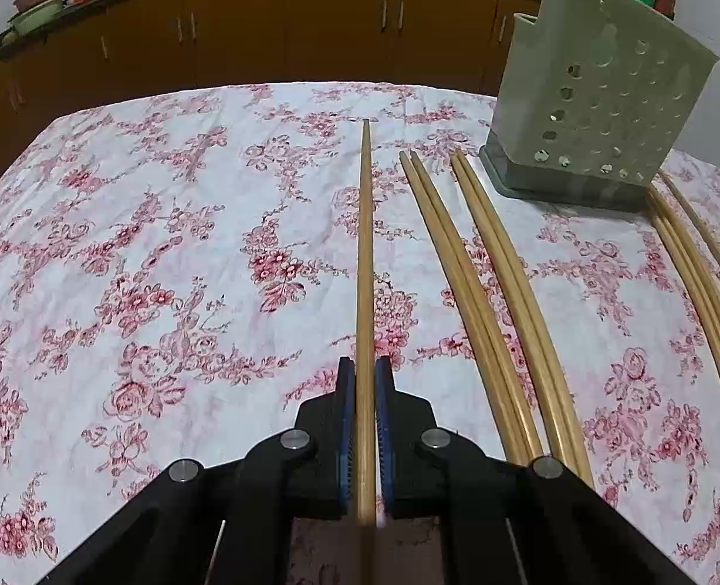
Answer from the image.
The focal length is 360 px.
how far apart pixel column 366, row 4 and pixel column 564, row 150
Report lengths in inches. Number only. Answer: 48
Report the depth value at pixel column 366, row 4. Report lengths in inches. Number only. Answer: 38
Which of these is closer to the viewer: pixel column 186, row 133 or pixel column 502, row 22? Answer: pixel column 186, row 133
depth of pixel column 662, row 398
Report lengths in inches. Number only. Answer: 5
